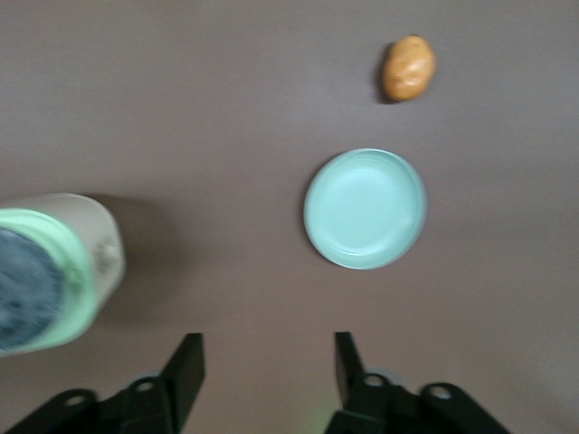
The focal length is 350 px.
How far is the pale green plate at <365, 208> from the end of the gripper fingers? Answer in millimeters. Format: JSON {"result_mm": 447}
